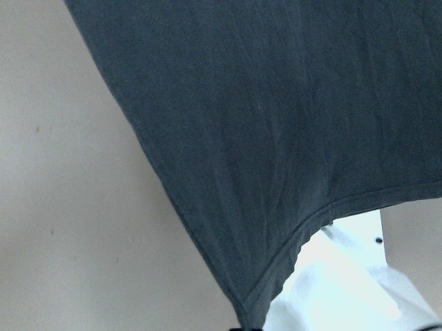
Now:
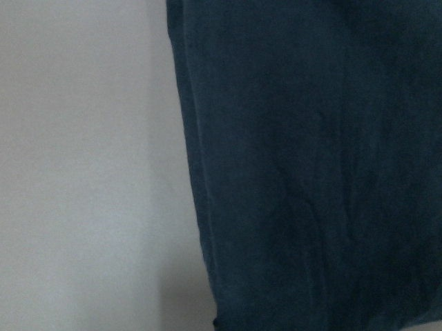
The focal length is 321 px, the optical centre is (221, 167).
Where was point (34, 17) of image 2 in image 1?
out of view
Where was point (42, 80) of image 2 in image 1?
out of view
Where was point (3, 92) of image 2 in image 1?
out of view
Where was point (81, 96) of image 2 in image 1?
out of view
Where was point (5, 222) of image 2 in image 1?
out of view
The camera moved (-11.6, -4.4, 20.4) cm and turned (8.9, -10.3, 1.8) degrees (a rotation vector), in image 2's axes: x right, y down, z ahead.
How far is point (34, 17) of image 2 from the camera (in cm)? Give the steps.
Match in image 1: out of view, so can't triangulate
Depth ≈ 19.1 cm
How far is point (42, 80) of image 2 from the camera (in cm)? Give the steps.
Match in image 1: out of view, so can't triangulate
Depth ≈ 18.8 cm
